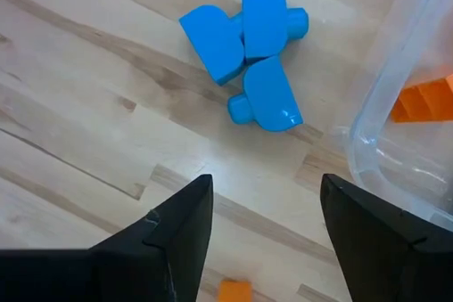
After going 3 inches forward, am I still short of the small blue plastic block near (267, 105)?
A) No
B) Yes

B

